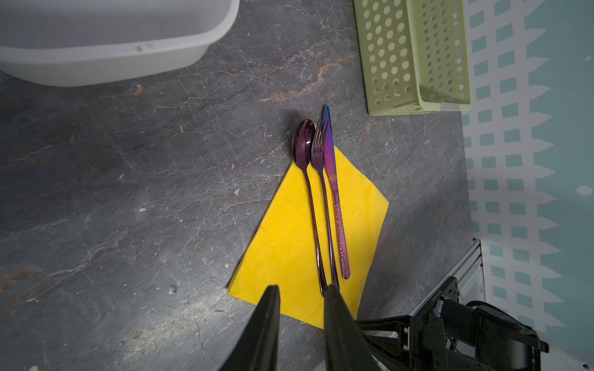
The TCP reaches the dark spoon after a tool-frame translation of 0.009 m right, 0.030 m up and 0.169 m forward.
In the tool frame, the speckled violet knife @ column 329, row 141 is offset from the fingertips by 0.040 m right, 0.008 m up and 0.202 m forward.
In this image, the yellow paper napkin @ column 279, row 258 sits on the gripper's left.
Right now, the knife handle @ column 343, row 255 is 0.208 m from the gripper tips.
